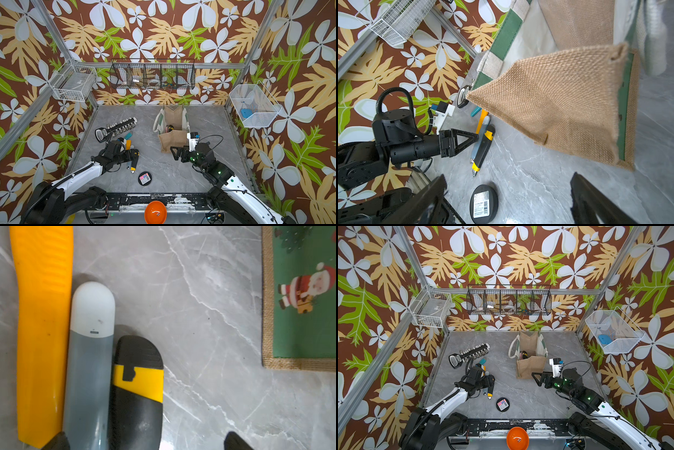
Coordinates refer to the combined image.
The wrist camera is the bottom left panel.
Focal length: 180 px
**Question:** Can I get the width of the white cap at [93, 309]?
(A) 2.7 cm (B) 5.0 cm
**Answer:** A

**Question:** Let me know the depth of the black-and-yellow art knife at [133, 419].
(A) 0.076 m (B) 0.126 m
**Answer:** B

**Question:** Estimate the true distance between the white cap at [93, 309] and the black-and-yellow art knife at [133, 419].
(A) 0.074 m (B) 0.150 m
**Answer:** A

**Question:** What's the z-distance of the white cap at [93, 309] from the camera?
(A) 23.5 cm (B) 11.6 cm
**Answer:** B

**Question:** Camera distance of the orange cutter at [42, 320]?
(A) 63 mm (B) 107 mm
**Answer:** B

